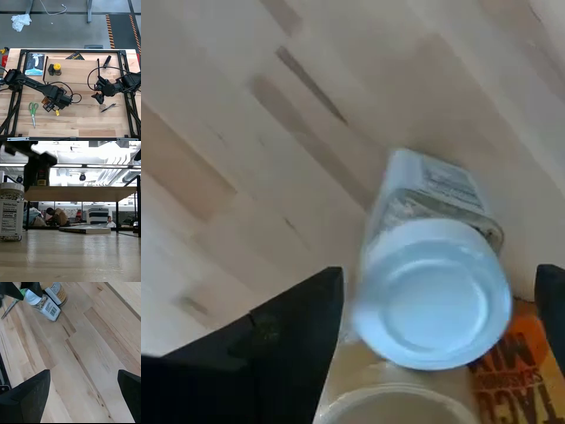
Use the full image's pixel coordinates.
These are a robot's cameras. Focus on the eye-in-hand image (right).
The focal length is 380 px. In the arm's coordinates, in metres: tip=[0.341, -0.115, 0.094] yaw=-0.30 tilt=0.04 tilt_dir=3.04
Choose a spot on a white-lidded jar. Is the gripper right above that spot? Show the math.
White-lidded jar: pixel (428, 293)
Spot straight below the gripper: (442, 281)
Error right in the picture ~ -0.004 m
Error up in the picture ~ 0.000 m
Picture right, in the arm's axes = (cos(yaw), sin(yaw)) = (cos(-0.30), sin(-0.30)) = (0.955, -0.296)
Picture up, in the arm's axes = (-sin(yaw), cos(yaw)) = (0.296, 0.955)
Move = error right * picture right + error up * picture up = -0.004 * (0.955, -0.296) + 0.000 * (0.296, 0.955) = (-0.004, 0.001) m
New position = tip + move = (0.341, -0.115) + (-0.004, 0.001) = (0.337, -0.114) m
Distance to move = sqrt((-0.004)**2 + 0.001**2) = 0.004 m
Lined up (within 0.02 m)? 0.004 < 0.02, so yes
